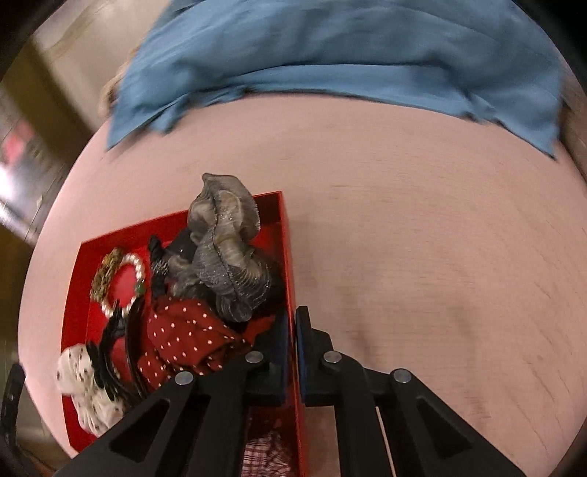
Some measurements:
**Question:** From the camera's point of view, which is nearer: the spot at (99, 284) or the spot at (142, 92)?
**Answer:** the spot at (99, 284)

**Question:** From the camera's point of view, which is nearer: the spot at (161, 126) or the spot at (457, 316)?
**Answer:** the spot at (457, 316)

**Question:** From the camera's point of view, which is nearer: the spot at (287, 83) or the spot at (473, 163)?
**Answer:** the spot at (473, 163)

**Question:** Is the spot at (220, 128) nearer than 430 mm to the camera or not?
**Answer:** yep

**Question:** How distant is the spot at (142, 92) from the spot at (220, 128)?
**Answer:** approx. 248 mm

